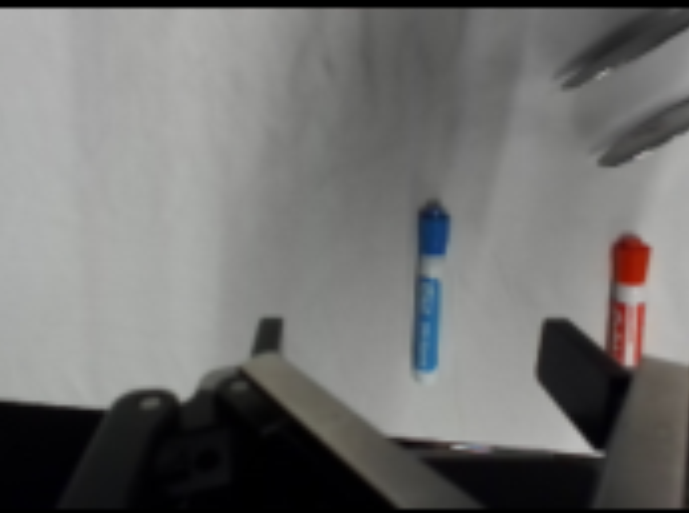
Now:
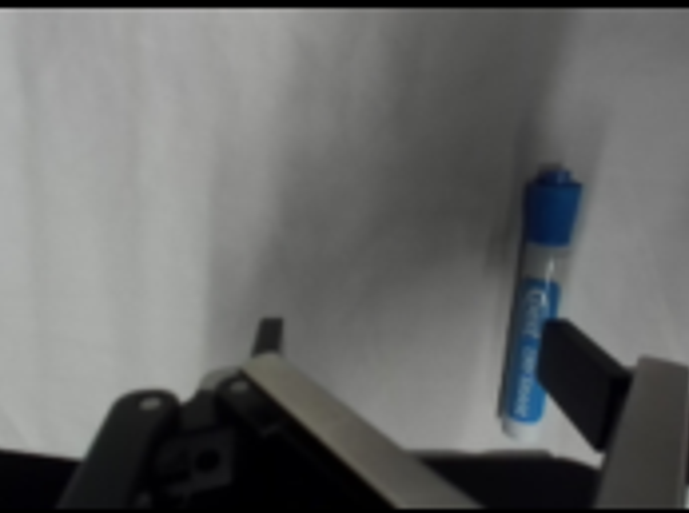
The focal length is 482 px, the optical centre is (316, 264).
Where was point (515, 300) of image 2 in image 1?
[416, 290]
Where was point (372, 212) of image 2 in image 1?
[320, 236]
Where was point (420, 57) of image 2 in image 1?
[344, 140]
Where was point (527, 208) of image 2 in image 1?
[418, 232]
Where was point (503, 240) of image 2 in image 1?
[406, 252]
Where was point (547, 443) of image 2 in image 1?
[446, 387]
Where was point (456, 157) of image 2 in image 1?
[371, 200]
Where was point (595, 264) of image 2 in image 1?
[466, 266]
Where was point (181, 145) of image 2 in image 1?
[193, 195]
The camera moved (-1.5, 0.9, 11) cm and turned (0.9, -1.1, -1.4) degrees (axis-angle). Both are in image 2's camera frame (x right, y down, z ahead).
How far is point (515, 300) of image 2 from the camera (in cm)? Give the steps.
In image 1: (416, 290)
Lens distortion: small
Corrected for the turn = (416, 290) rotated by (-0.9, 1.1, 1.4) degrees = (425, 300)
Disparity in x = 425 − 515 = -90 px
Pixels from centre = 425 − 316 = 109 px
Depth = (focal length × move right − pixels from centre × move ahead) / disparity = (482 × (-1.5) − 109 × 11) / (-90) = (-723 − 1199) / (-90) = -1922 / (-90) = 21.4 cm
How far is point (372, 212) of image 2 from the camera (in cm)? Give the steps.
In image 1: (320, 236)
Lens distortion: small
Corrected for the turn = (320, 236) rotated by (-0.9, 1.1, 1.4) degrees = (330, 244)
Disparity in x = 330 − 372 = -42 px
Pixels from centre = 330 − 316 = 14 px
Depth = (focal length × move right − pixels from centre × move ahead) / disparity = (482 × (-1.5) − 14 × 11) / (-42) = (-723 − 154) / (-42) = -877 / (-42) = 20.9 cm
